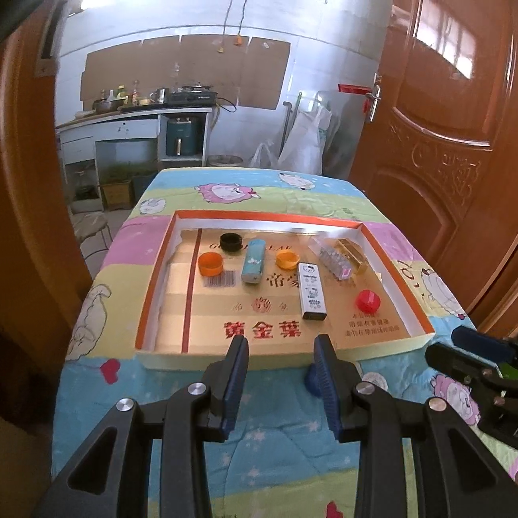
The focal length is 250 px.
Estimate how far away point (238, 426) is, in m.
0.166
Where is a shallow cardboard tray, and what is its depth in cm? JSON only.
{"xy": [147, 302], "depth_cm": 20.3}
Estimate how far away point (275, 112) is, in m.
1.697
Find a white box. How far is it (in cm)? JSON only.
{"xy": [313, 295], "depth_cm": 26.7}
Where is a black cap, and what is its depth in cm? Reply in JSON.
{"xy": [231, 241], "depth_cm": 33.2}
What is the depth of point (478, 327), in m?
0.525
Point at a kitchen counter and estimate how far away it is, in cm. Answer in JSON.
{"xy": [133, 115], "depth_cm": 106.4}
